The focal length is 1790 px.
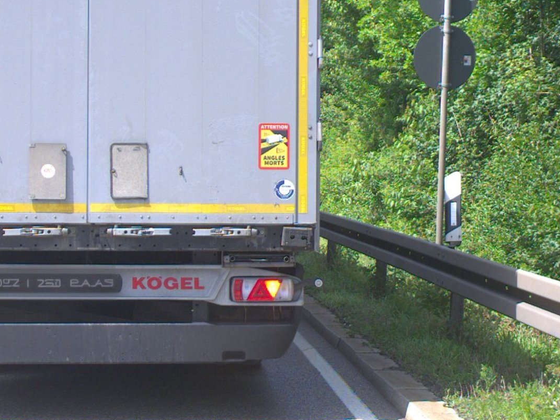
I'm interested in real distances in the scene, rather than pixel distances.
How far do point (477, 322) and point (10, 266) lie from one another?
360cm

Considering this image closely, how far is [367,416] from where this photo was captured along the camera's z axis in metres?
10.5

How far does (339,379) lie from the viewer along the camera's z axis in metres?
12.2

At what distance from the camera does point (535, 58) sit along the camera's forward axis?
76.5ft

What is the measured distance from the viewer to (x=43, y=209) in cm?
973

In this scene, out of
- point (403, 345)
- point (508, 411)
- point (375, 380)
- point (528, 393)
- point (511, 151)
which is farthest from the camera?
point (511, 151)

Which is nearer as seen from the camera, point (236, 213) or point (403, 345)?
point (236, 213)

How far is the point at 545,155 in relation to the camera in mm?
20223

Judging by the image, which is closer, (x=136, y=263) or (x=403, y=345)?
(x=403, y=345)

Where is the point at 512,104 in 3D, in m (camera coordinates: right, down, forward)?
(3.04, -1.36, 23.60)

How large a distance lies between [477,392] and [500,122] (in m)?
13.4

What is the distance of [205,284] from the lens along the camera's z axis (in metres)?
10.1

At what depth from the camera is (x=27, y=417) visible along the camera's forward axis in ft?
33.3

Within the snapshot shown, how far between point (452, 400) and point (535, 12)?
14.0m

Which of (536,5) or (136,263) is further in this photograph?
(536,5)

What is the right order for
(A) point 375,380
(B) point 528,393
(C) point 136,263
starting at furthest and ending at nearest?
(C) point 136,263, (A) point 375,380, (B) point 528,393

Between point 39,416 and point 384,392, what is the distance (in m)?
2.44

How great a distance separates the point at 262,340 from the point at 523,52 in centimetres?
1402

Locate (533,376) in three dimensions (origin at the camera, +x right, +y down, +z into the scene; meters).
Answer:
(1.63, 1.06, 11.64)

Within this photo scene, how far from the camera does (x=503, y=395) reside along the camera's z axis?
10.6 meters

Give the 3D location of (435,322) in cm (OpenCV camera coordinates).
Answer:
(128, 93, 1492)

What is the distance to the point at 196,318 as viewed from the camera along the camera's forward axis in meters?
10.8

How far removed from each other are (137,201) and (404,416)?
80.1 inches
